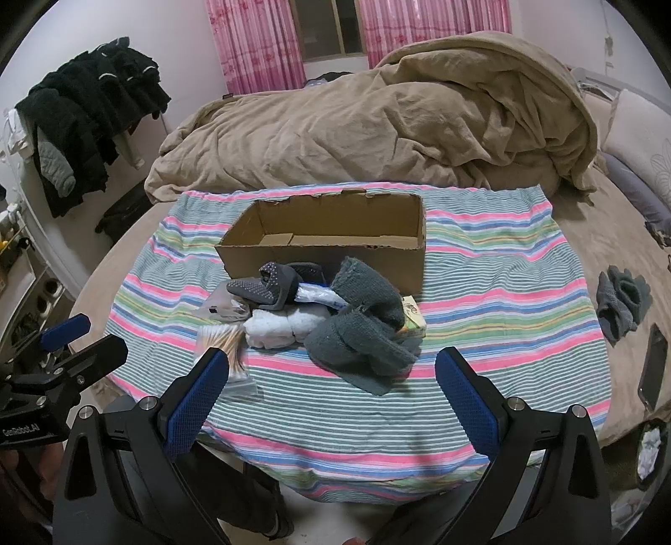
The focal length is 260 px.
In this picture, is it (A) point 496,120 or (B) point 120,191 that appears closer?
(A) point 496,120

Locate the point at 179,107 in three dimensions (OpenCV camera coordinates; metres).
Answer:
(-1.389, -1.536, 1.690)

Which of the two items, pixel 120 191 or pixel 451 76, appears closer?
pixel 451 76

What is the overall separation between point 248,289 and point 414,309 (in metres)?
0.173

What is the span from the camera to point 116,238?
1269mm

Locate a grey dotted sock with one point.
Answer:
(263, 285)

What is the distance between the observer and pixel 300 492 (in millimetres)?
207

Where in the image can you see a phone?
(652,365)

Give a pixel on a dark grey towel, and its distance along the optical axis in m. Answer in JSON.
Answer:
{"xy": [365, 331], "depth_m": 0.190}

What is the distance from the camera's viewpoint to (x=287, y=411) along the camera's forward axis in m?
0.225

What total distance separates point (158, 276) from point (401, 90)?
59.3 cm

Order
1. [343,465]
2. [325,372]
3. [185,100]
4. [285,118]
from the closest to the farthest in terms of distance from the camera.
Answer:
[343,465], [325,372], [285,118], [185,100]

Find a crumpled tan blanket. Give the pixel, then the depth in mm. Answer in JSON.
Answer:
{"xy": [398, 121], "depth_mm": 414}

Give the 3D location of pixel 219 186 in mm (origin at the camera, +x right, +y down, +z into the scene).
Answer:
(-286, -228, 588)

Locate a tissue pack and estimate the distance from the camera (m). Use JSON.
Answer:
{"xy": [413, 317], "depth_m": 0.248}

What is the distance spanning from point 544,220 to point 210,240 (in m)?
0.618

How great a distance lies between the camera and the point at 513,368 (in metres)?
0.217

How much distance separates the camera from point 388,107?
0.407m

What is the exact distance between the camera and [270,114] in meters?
0.629

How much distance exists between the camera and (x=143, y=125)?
1267mm

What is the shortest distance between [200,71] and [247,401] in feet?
9.773

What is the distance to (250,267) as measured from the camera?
1.040ft

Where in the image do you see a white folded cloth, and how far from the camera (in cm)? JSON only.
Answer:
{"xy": [277, 326], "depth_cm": 24.3}
